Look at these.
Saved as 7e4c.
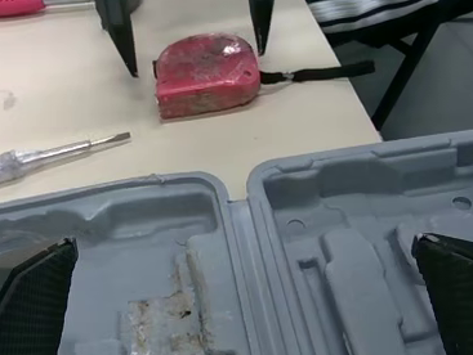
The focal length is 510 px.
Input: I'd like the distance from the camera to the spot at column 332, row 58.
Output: The z-distance from the camera to the spot at column 332, row 58 is 32.5 cm.
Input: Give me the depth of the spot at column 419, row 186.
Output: Along the camera's viewing axis, the spot at column 419, row 186 is 22.3 cm out.
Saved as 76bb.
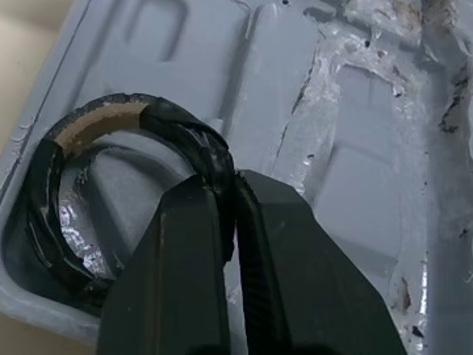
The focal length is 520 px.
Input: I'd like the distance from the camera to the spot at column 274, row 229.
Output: From the viewpoint of this photo, the spot at column 274, row 229 is 7.7 cm away.
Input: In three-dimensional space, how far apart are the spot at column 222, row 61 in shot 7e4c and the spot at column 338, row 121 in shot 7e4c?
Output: The spot at column 338, row 121 in shot 7e4c lies at a distance from the spot at column 222, row 61 in shot 7e4c of about 7.3 cm.
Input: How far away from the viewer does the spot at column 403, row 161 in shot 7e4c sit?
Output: In camera coordinates, the spot at column 403, row 161 in shot 7e4c has a depth of 21.6 cm.
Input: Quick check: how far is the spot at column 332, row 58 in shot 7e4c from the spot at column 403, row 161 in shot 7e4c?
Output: As the crow flies, the spot at column 332, row 58 in shot 7e4c to the spot at column 403, row 161 in shot 7e4c is 12.8 cm.
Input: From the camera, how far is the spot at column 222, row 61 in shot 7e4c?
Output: Measured from the camera, the spot at column 222, row 61 in shot 7e4c is 28.8 cm away.
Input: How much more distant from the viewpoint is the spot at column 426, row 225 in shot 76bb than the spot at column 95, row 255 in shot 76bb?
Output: The spot at column 426, row 225 in shot 76bb is more remote from the camera than the spot at column 95, row 255 in shot 76bb by 4.3 cm.
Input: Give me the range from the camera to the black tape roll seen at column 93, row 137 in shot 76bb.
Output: The z-distance from the camera to the black tape roll seen at column 93, row 137 in shot 76bb is 10.5 cm.
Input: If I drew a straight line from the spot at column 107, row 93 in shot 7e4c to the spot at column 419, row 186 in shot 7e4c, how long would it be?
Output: The distance from the spot at column 107, row 93 in shot 7e4c to the spot at column 419, row 186 in shot 7e4c is 19.0 cm.
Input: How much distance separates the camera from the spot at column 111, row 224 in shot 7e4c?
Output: The spot at column 111, row 224 in shot 7e4c appears at a camera distance of 21.5 cm.
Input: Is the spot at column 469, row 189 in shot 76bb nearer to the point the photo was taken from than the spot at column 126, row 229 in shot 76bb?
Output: No.
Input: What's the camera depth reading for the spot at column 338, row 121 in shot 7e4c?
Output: Relative to the camera, the spot at column 338, row 121 in shot 7e4c sits at a depth of 28.0 cm.
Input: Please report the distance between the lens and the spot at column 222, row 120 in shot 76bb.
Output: The range from the camera to the spot at column 222, row 120 in shot 76bb is 12.7 cm.
